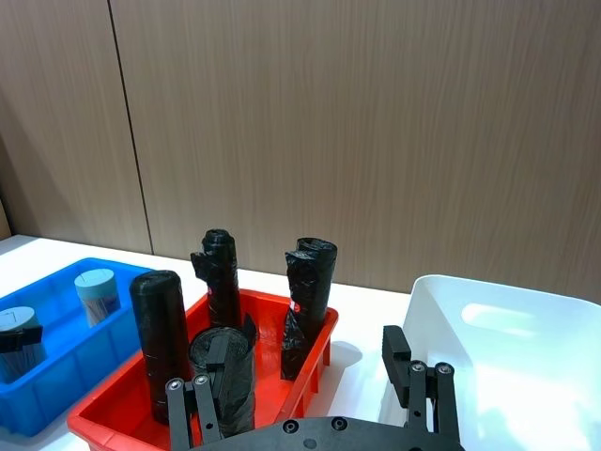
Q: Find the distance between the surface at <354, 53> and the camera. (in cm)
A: The surface at <354, 53> sits about 51.4 centimeters away.
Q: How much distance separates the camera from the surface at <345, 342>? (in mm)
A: Looks like 509 millimeters.
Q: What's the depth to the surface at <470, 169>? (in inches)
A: It's 20.6 inches away.
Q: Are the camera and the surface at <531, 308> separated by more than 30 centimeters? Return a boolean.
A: True
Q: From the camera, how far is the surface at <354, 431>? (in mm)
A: Approximately 100 millimeters.
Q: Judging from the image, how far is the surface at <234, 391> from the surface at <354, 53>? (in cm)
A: Around 45.9 centimeters, point to point.
